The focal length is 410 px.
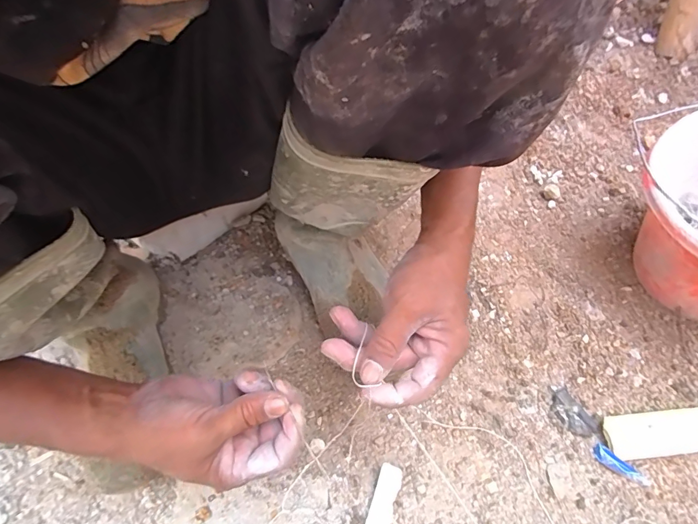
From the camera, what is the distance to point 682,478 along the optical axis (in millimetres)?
368

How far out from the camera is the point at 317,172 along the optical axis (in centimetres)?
26.4

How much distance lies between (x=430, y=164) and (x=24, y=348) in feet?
0.951

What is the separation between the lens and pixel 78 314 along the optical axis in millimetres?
322

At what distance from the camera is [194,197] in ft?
1.274

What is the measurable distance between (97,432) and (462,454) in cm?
32.3

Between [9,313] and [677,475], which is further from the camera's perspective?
[677,475]

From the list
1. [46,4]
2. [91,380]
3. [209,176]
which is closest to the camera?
[46,4]

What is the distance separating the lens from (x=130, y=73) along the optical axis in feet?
0.880

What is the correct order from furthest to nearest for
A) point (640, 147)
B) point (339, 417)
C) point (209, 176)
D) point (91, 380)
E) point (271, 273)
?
point (640, 147) → point (271, 273) → point (339, 417) → point (209, 176) → point (91, 380)

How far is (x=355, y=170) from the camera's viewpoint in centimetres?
25.4

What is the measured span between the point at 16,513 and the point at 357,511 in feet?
1.202

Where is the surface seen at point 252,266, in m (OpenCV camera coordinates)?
(-0.123, 0.007, 0.526)

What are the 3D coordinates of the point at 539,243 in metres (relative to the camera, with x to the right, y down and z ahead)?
(0.258, -0.024, 0.541)

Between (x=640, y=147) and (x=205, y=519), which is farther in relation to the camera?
(x=640, y=147)

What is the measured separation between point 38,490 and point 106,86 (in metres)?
0.439

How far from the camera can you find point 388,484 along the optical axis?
378 millimetres

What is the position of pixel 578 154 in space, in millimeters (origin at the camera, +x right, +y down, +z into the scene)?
(352, -163, 622)

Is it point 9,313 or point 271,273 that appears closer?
point 9,313

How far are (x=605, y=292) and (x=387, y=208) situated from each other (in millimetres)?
349

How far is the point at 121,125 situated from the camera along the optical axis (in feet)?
0.922

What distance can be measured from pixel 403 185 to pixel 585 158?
1.588 feet

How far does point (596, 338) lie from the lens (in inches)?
17.90
